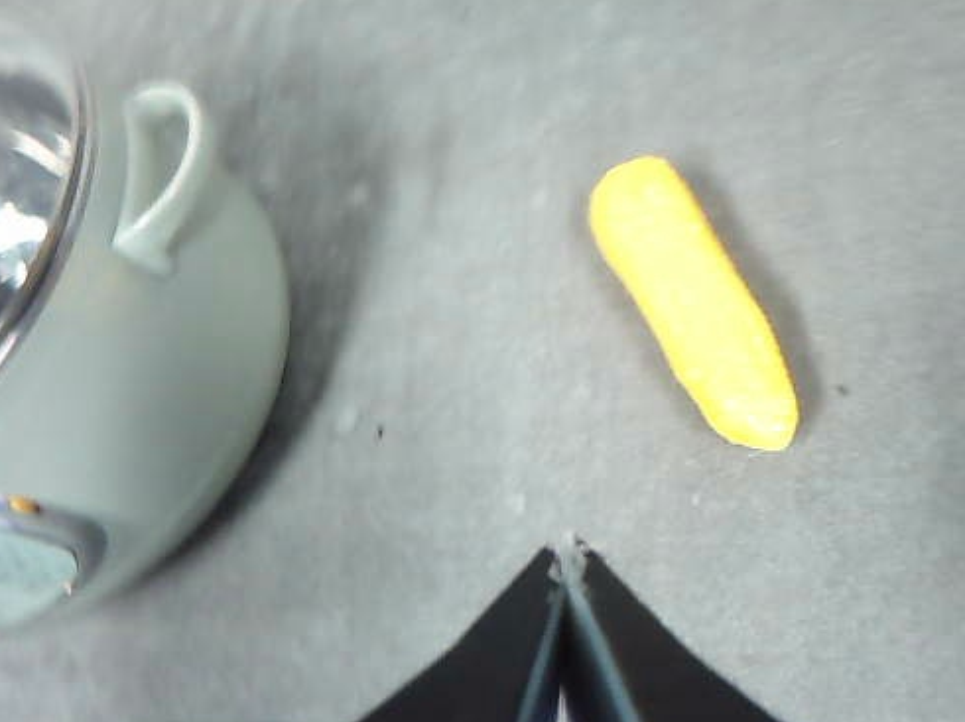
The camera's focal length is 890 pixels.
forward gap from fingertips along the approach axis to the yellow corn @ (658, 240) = 22.0 centimetres
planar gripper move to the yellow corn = 3.2 centimetres right / 0.6 centimetres up
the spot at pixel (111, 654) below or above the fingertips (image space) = below
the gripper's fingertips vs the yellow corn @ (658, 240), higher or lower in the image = lower
